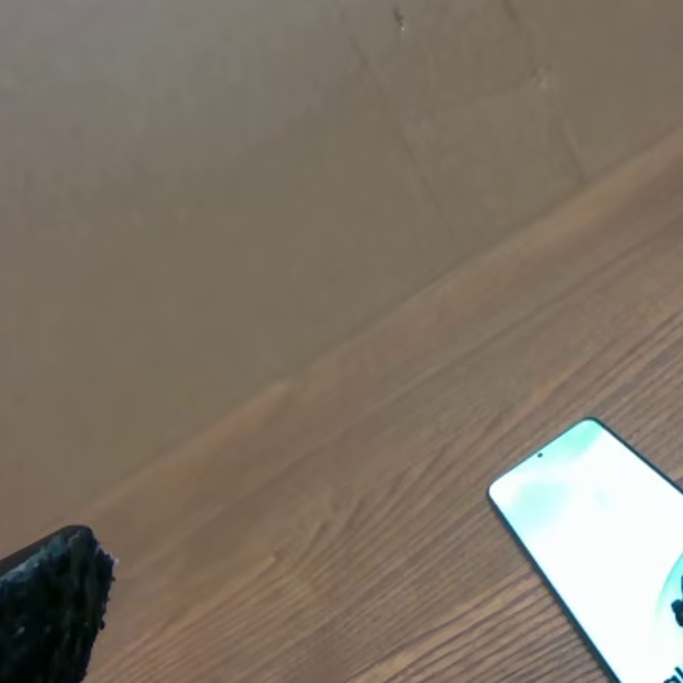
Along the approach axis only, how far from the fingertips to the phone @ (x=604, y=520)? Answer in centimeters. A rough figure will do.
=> ~15 cm.
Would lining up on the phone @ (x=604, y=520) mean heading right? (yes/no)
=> Yes.
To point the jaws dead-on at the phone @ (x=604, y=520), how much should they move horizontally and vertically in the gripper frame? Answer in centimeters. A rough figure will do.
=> 9 cm to the right, then 13 cm down.
